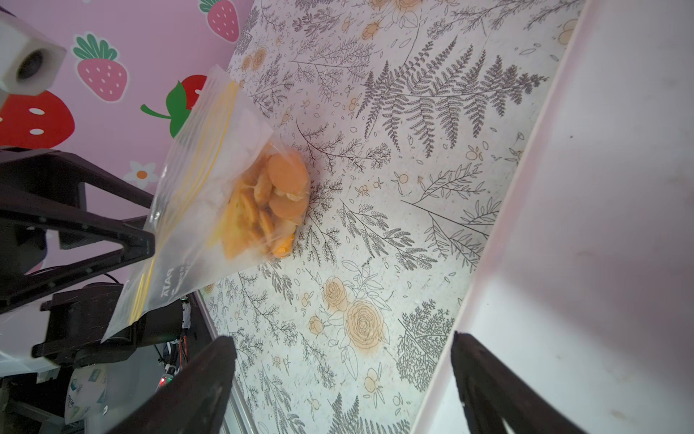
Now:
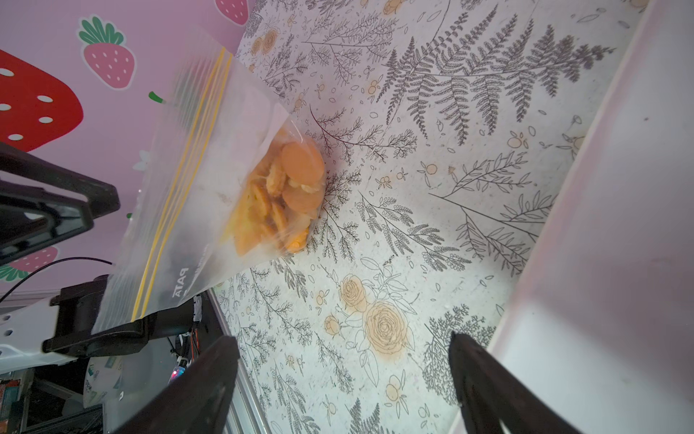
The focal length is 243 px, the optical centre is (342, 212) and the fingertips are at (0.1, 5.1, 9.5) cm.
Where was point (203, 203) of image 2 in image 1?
[194, 211]
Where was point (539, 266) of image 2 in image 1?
[491, 262]
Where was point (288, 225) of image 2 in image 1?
[274, 230]
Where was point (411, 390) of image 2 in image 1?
[386, 380]
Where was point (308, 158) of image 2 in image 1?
[291, 169]
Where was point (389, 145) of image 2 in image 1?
[366, 157]
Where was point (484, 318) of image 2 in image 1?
[448, 311]
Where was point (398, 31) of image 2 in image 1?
[374, 55]
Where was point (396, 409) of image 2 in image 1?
[374, 399]
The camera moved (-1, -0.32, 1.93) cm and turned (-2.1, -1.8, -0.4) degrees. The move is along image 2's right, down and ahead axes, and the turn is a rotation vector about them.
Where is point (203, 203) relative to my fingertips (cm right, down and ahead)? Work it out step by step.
Same point in image 1: (194, 211)
Lens distortion: small
Corrected for the turn = (194, 211) rotated by (2.1, 1.8, 0.4) degrees = (204, 201)
Disparity in y = 201 - 203 = -2 px, too small to triangulate
Depth by eye ≈ 15.7 cm
Right of the camera = (x - centre x) · depth / focal length = (203 - 342) · 15.7 / 243 = -9.0 cm
Down from the camera = (y - centre y) · depth / focal length = (203 - 212) · 15.7 / 243 = -0.6 cm
Offset = (right, down, depth) - fingertips = (-9.0, -0.6, 15.7) - (0.1, 5.1, 9.5) = (-9.1, -5.7, 6.2) cm
Would the fingertips close on that exact spot? no
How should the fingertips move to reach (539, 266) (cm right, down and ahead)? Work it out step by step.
Same point in image 1: (491, 262)
Lens distortion: small
Corrected for the turn = (491, 262) rotated by (2.1, 1.8, 0.4) degrees = (500, 255)
Disparity in x = 500 - 539 = -39 px
Pixels from centre = 500 - 342 = 158 px
Depth = (focal length · move right - pixels from centre · move ahead) / disparity = (243 · (-1) - 158 · 1.93) / (-39) = (-243 - 304.94) / (-39) = -547.94 / (-39) = 14.0 cm
Right of the camera ≈ 11.4 cm
Down from the camera ≈ 2.9 cm
Offset = (right, down, depth) - fingertips = (11.4, 2.9, 14.0) - (0.1, 5.1, 9.5) = (11.3, -2.2, 4.5) cm
Would the fingertips close on that exact spot? no
